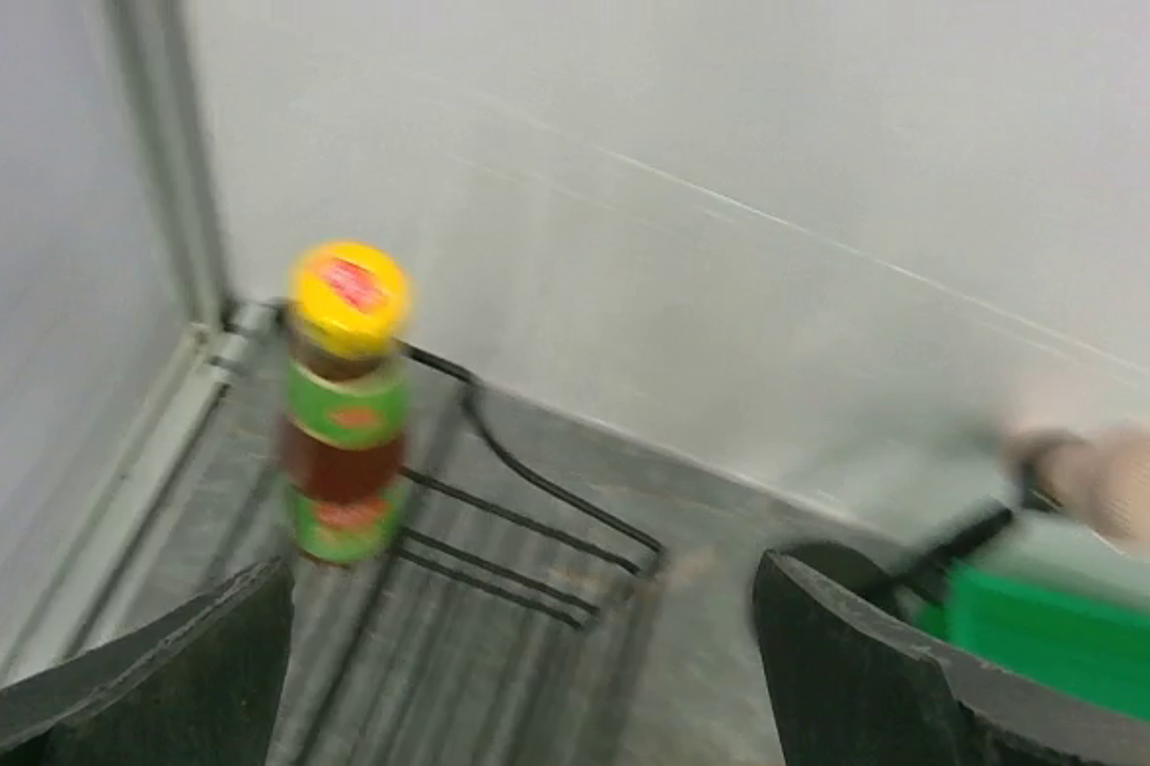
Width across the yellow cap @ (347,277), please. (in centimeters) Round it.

Roughly 3 centimeters.

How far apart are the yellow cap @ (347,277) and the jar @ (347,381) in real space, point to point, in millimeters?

Close to 34 millimeters.

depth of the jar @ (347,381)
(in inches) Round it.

Around 10 inches.

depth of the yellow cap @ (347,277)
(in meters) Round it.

Its depth is about 0.24 meters.

